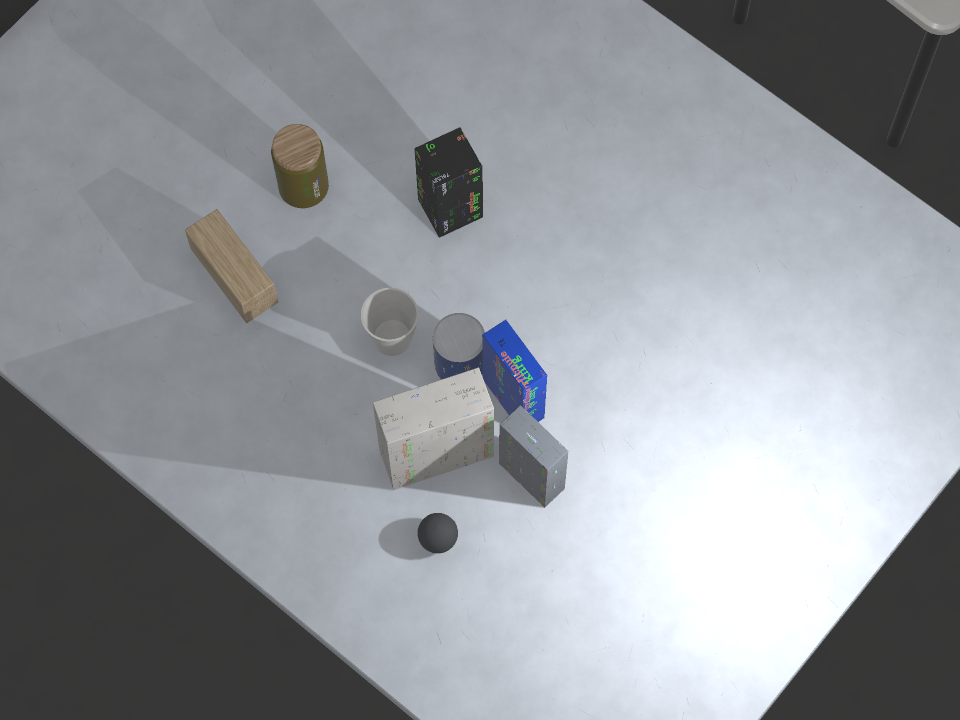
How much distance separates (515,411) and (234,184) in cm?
61.4

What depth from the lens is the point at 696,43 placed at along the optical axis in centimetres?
346.3

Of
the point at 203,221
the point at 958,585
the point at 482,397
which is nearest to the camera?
the point at 482,397

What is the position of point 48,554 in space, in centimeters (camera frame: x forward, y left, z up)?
(395.9, 75.3, -33.9)

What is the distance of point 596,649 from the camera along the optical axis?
3.13 metres

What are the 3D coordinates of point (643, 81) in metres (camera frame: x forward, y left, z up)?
(3.440, -0.248, 0.422)

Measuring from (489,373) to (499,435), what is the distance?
0.13 meters

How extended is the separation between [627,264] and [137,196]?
735mm

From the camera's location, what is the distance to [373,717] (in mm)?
3855

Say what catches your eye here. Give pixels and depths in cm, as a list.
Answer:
- jar [300, 166]: 323.8 cm
- can [457, 345]: 317.3 cm

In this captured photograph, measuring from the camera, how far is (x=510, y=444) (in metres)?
3.10

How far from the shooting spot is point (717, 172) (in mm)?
3386

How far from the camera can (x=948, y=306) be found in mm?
3309

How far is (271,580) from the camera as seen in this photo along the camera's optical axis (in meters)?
3.17

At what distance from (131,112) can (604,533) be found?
96.3cm

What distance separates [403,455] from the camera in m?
3.09

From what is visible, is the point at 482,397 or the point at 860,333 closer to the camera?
the point at 482,397

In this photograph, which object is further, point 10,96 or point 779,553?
point 10,96
